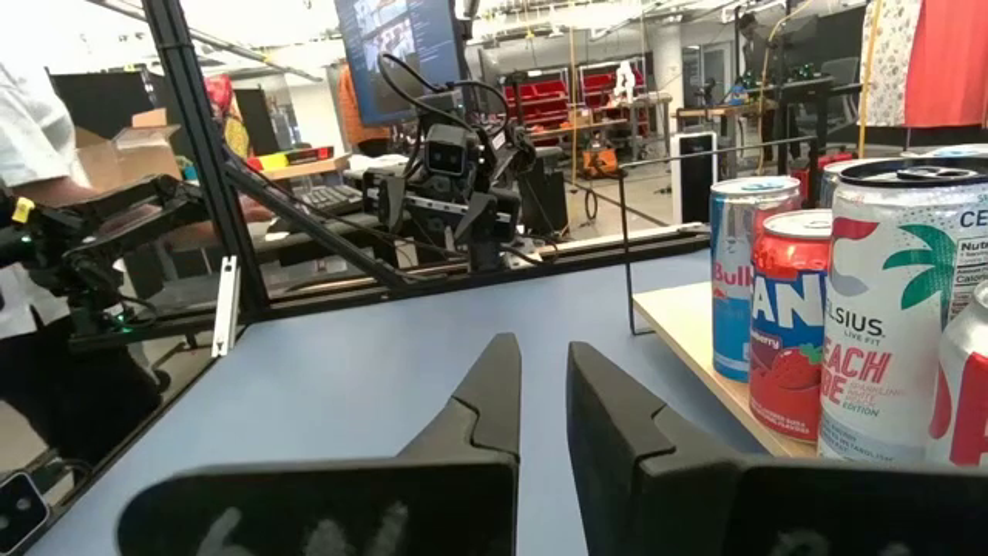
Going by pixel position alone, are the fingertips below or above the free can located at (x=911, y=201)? In the picture, the fingertips are below the free can located at (x=911, y=201).
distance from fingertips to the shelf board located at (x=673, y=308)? I estimate 40.8 cm.
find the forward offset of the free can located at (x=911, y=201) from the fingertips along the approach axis I'd say 8.2 cm.
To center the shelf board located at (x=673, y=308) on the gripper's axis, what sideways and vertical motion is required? It's 15.9 cm right and 13.9 cm down.
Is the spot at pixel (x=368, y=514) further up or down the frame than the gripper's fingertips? The spot at pixel (x=368, y=514) is further down in the frame.
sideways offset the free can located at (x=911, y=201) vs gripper My estimate is 13.8 cm right.
